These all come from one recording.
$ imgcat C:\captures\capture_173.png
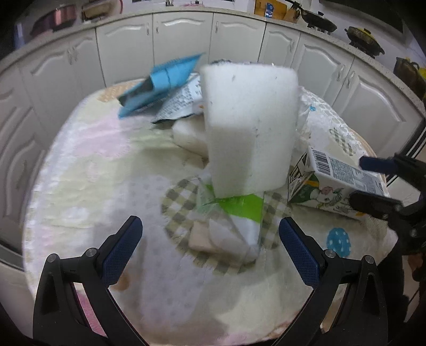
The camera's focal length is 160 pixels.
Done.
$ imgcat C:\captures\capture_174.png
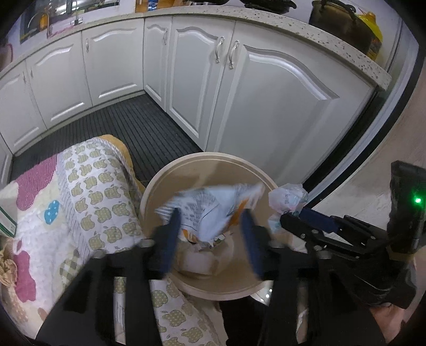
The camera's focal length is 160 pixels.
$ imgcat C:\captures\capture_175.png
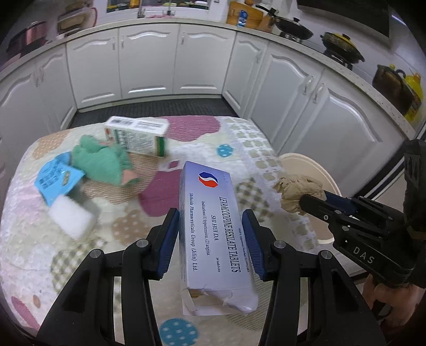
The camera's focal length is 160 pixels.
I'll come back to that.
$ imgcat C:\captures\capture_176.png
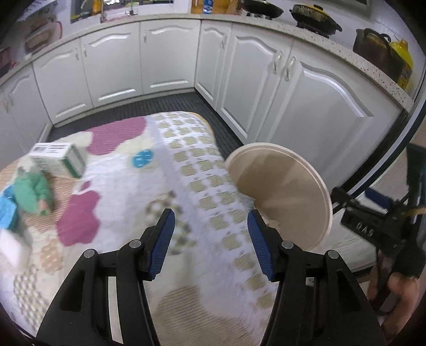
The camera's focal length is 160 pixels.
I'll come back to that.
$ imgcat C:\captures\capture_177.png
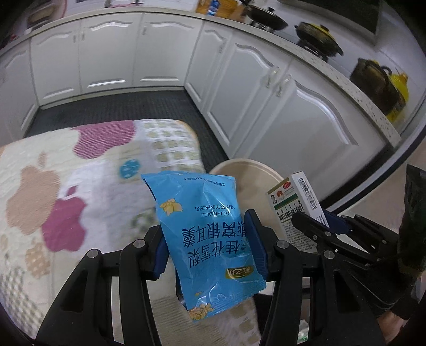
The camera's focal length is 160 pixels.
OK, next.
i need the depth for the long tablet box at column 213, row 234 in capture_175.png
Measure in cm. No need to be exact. 10
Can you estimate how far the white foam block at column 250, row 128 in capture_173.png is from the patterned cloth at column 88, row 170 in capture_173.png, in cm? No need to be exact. 17
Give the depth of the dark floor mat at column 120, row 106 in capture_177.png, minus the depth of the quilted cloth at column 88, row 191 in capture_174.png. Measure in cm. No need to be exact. 87
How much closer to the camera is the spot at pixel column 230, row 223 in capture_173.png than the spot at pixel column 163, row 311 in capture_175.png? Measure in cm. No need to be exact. 2
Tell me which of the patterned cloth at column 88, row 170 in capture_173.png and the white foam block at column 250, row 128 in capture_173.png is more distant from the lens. patterned cloth
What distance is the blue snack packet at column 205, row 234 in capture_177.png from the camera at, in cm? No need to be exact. 10
